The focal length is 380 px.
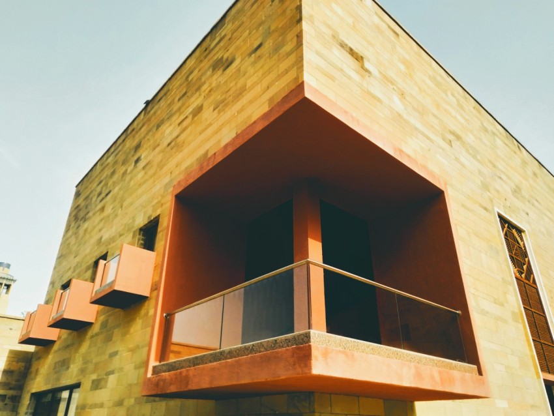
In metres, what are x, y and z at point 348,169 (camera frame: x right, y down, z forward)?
(1.29, -0.69, 6.77)

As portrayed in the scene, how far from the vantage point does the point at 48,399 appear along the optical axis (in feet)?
35.5

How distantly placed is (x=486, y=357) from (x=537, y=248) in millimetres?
5716

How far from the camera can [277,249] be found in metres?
8.64

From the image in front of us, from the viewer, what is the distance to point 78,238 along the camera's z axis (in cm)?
1300

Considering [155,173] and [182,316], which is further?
[155,173]

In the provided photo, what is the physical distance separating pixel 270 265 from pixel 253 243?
2.15 ft

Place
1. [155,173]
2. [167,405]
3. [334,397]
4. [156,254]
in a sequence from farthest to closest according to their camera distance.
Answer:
[155,173] > [156,254] > [167,405] > [334,397]

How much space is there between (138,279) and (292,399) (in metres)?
3.99

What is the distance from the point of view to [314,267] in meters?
4.53

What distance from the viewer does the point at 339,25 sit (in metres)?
7.11

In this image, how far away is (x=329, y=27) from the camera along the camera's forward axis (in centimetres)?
681

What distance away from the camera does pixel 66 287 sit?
40.7 feet

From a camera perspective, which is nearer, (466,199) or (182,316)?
(182,316)

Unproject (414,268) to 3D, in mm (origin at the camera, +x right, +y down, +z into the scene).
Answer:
(2652, 1172, 7227)

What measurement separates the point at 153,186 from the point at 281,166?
4121 mm

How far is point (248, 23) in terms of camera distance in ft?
25.9

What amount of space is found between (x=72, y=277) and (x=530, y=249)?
13495 mm

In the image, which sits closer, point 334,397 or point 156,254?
point 334,397

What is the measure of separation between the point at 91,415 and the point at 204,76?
310 inches

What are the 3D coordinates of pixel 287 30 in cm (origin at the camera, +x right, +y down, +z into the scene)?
(18, -309, 654)

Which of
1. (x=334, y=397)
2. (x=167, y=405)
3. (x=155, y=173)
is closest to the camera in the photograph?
(x=334, y=397)

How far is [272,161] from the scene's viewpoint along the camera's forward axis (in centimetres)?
661
